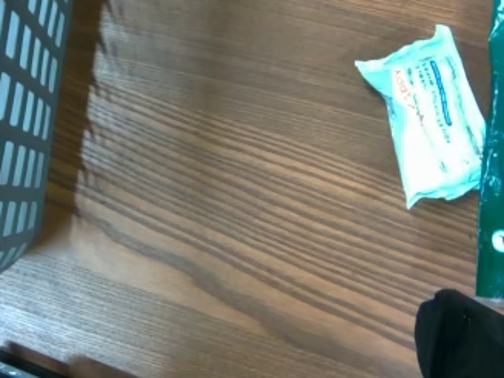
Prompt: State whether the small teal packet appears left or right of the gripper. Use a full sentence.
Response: To line up with the small teal packet, the gripper must shift right.

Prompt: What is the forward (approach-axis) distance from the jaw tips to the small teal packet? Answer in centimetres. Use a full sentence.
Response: Counting only the direction the gripper points, the small teal packet is ahead of the jaw tips by 27.5 centimeters.

